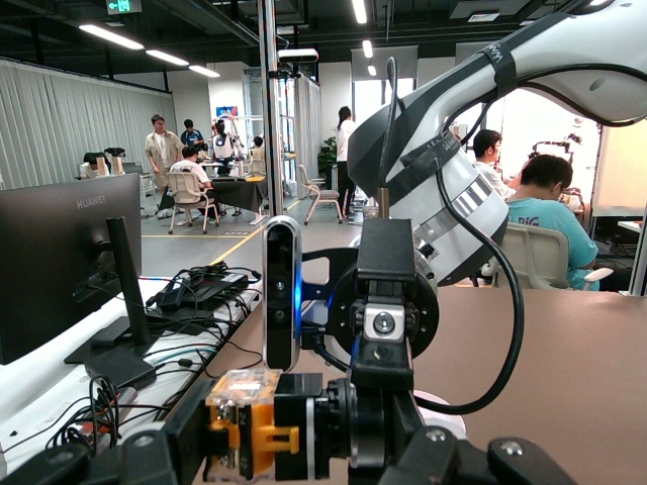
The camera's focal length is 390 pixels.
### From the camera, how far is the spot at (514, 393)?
Maybe 79.8 centimetres.

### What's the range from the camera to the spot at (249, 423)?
It's roughly 13.2 centimetres from the lens.

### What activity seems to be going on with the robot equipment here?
Robot arm setup or testing

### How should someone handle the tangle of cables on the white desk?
Lift and separate the cables gently, without tugging on them, so nothing gets unplugged.

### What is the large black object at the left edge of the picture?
It is a Huawei computer monitor seen from behind.

